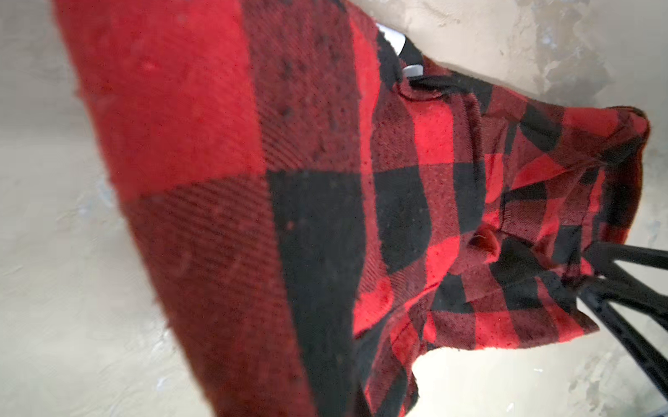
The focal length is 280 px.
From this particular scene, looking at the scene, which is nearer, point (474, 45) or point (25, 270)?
point (25, 270)

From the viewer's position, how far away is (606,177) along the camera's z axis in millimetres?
271

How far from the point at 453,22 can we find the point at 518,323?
0.230m

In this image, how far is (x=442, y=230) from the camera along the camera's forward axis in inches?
6.18

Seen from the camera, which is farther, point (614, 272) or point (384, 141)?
point (614, 272)

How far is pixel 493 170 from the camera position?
8.72 inches

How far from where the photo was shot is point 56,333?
0.154 m

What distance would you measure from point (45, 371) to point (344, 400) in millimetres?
200

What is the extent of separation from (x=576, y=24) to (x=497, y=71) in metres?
0.093

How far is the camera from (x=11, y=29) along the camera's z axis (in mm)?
117

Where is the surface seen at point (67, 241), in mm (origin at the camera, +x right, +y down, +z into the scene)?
(-150, 18, 146)

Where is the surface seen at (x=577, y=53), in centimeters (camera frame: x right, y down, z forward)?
(21.6, -13.0, 26.4)

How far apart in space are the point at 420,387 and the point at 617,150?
0.251 meters

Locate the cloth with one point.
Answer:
(315,167)

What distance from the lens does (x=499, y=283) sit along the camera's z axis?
0.257 m

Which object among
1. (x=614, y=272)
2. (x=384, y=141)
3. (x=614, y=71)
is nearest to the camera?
(x=384, y=141)

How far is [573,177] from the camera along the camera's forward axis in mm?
254

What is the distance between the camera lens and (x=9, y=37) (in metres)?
0.118
